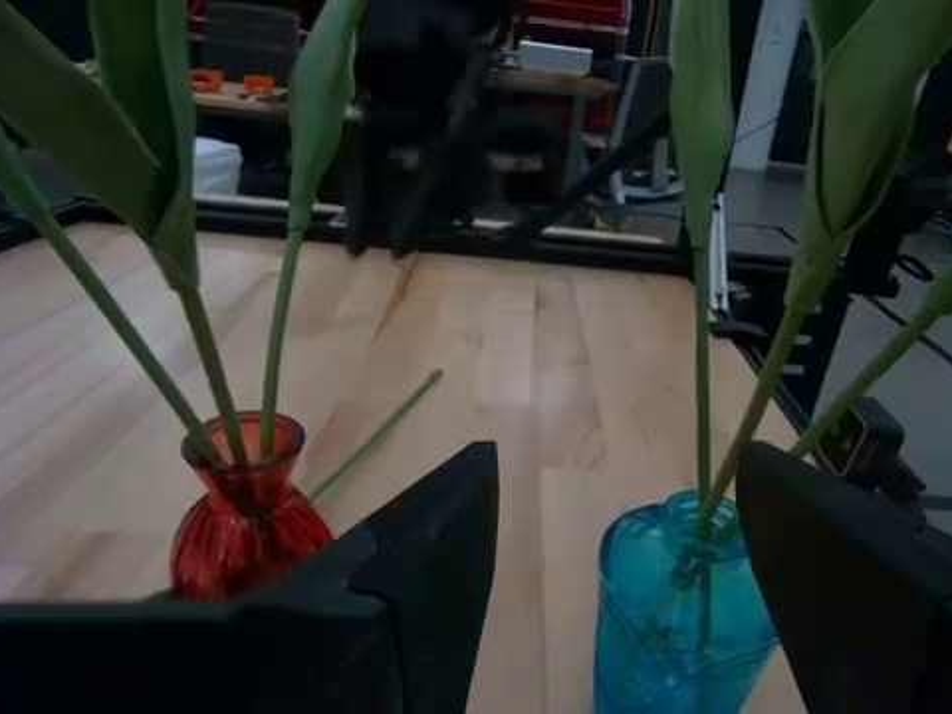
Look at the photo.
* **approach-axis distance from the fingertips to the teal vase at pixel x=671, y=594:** 3 in.
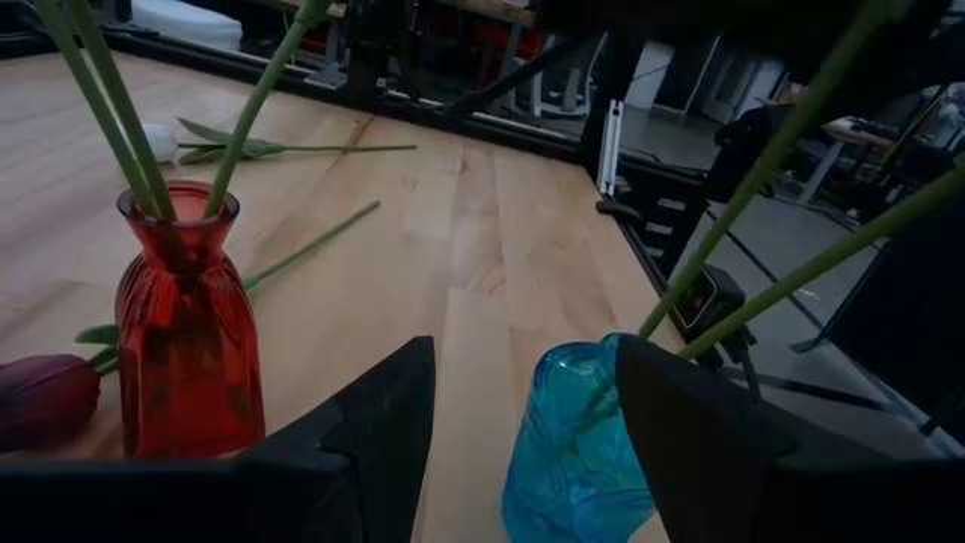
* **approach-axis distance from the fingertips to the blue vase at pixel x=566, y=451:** 2 in.
